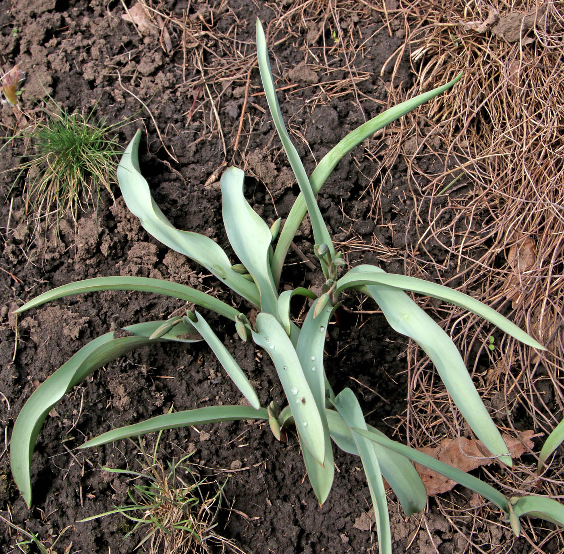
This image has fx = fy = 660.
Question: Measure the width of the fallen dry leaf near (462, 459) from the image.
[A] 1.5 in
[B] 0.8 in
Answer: A

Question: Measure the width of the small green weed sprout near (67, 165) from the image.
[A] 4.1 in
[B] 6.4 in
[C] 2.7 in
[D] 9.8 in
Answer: C

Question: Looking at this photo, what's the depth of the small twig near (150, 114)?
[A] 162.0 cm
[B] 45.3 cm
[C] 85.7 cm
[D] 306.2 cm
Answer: B

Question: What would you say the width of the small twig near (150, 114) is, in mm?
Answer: 2 mm

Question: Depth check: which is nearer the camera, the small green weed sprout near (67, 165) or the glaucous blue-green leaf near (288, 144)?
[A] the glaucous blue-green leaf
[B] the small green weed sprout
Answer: A

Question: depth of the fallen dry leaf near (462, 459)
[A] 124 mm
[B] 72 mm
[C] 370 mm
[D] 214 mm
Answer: C

